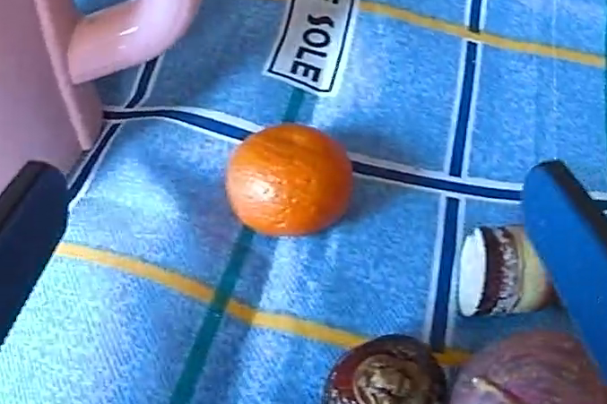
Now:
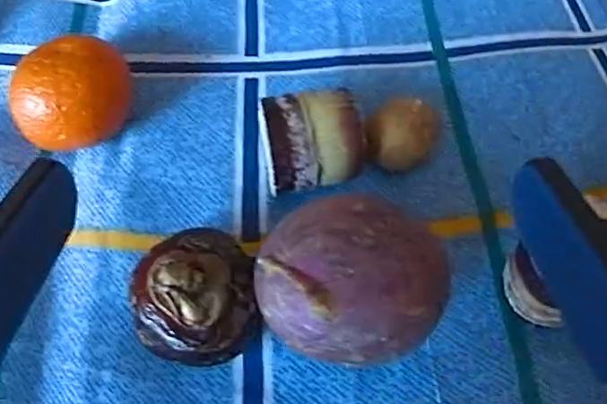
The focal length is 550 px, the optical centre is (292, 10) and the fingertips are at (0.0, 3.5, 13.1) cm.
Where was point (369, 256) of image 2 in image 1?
[572, 389]
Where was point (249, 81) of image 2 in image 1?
[451, 200]
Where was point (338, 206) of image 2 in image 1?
[547, 341]
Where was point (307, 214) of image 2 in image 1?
[521, 344]
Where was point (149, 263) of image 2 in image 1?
[356, 362]
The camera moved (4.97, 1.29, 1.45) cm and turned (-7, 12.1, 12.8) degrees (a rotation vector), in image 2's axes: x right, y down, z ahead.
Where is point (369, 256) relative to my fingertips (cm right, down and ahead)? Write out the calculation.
In image 1: (572, 389)
Lens distortion: too large to triangulate
Depth by eye ≈ 11.5 cm
Right of the camera ≈ 1.8 cm
Down from the camera ≈ 5.6 cm
From the fingertips = (right, down, depth) − fingertips = (1.8, 5.6, 11.5) − (0.0, 3.5, 13.1) = (1.8, 2.1, -1.6) cm
Would closing now pinch that exact spot? maybe
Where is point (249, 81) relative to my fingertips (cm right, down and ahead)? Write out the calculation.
In image 1: (451, 200)
Lens distortion: too large to triangulate
Depth by eye ≈ 21.8 cm
Right of the camera = (x − centre x) × depth / focal length = (249 − 292) × 21.8 / 550 = -1.7 cm
Down from the camera = (y − centre y) × depth / focal length = (81 − 10) × 21.8 / 550 = 2.8 cm
From the fingertips = (right, down, depth) − fingertips = (-1.7, 2.8, 21.8) − (0.0, 3.5, 13.1) = (-1.7, -0.7, 8.7) cm
Would closing now pinch that exact spot? no
